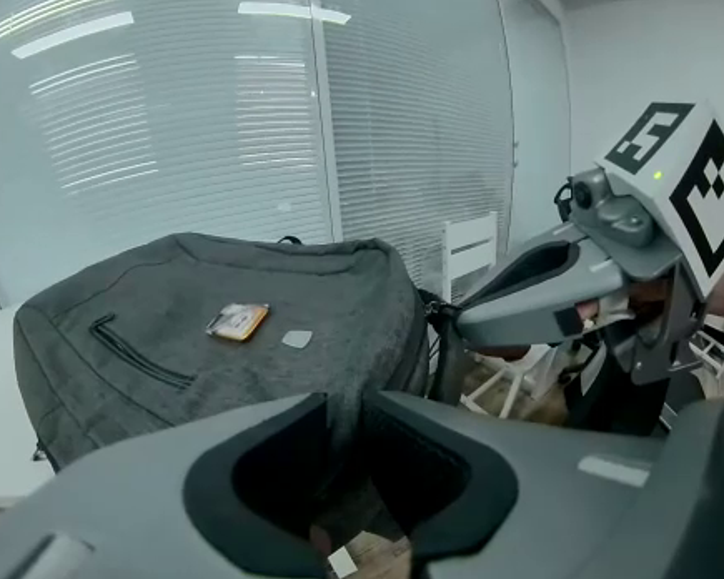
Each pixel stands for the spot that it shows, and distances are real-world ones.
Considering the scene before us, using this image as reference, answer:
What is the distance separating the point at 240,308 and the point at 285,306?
0.151 ft

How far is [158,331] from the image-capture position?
0.665 ft

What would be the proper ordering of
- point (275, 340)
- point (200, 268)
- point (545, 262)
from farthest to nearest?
point (200, 268) → point (275, 340) → point (545, 262)

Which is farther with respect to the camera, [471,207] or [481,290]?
[471,207]

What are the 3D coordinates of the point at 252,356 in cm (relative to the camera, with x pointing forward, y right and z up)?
(17.8, -8.3, -5.2)

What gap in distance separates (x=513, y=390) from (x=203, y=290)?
1.059m

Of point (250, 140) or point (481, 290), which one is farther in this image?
point (250, 140)

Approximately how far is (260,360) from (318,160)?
679 mm

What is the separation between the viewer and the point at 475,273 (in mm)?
1215

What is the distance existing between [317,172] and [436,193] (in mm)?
524

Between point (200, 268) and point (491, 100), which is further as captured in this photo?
point (491, 100)

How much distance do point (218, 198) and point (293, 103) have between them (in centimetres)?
34.5

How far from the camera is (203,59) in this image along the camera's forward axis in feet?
1.397

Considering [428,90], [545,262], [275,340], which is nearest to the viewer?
[545,262]

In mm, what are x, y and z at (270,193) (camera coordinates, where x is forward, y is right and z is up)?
(655, -258, 273)

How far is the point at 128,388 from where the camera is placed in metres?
0.143

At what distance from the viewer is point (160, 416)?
0.415 ft

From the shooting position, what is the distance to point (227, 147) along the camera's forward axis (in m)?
0.550

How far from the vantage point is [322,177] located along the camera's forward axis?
712 millimetres

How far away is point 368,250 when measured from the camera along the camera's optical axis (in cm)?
26.6

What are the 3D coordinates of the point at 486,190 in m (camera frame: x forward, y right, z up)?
(1.131, 0.623, 0.482)

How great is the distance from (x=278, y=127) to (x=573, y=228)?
28.25 inches

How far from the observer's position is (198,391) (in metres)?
0.148
